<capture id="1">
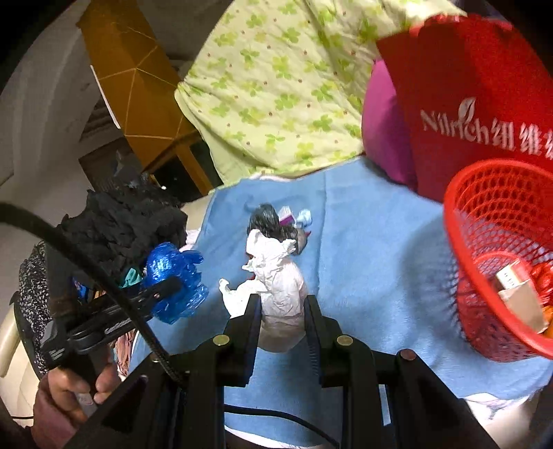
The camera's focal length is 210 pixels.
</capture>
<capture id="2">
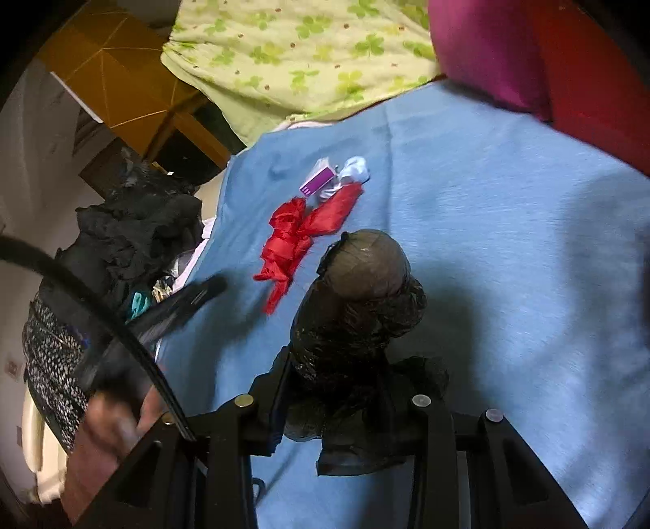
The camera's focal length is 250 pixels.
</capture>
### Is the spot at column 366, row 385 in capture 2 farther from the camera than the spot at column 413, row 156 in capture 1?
No.

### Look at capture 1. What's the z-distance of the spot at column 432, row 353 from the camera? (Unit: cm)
16.0 cm.

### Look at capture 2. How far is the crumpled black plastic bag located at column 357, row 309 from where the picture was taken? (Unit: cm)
8.3 cm.

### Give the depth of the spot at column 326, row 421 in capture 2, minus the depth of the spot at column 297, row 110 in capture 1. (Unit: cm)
-79.6 cm.

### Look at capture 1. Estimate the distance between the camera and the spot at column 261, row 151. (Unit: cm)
94.6 cm.

